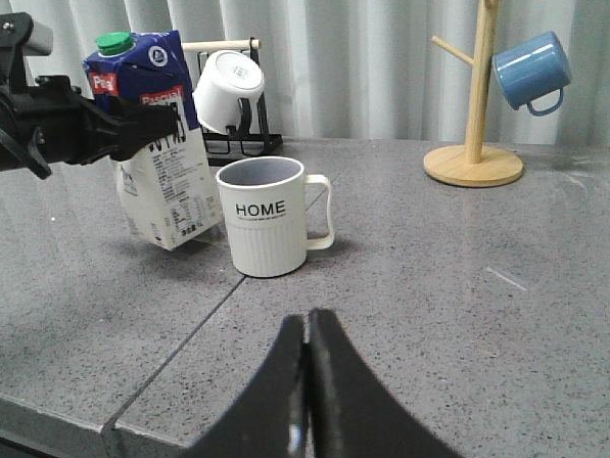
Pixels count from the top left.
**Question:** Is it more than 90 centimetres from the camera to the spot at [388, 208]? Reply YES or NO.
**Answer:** NO

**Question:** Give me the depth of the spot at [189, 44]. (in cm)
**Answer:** ~75.9 centimetres

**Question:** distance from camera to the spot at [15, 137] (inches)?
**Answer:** ~14.5 inches

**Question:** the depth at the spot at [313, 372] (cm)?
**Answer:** ~9.0 centimetres

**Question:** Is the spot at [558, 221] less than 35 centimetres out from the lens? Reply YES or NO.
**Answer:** NO

